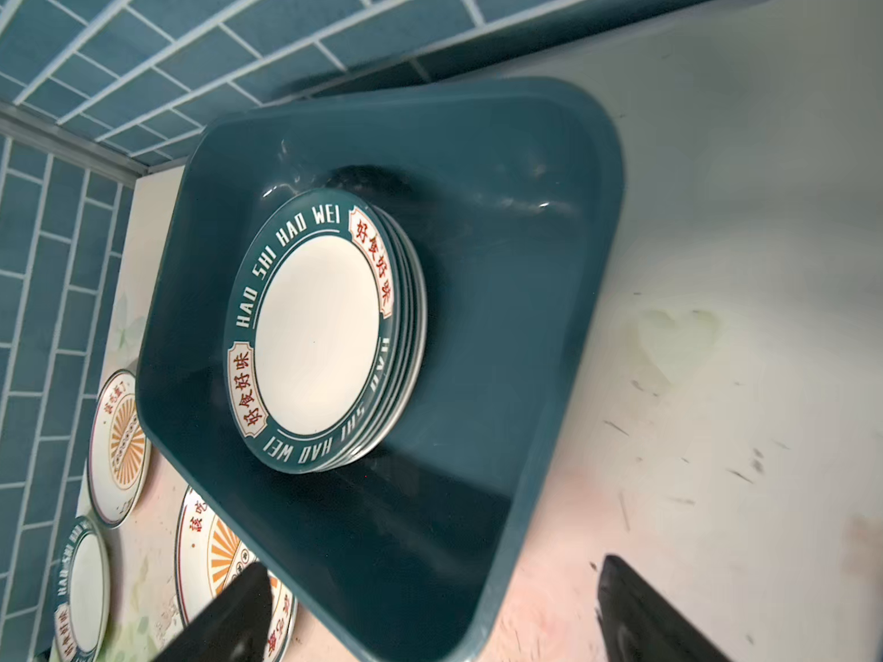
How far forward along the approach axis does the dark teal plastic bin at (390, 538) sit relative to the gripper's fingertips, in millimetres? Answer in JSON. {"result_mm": 103}
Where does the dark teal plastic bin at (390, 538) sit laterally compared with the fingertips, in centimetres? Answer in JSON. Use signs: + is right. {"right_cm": -2}
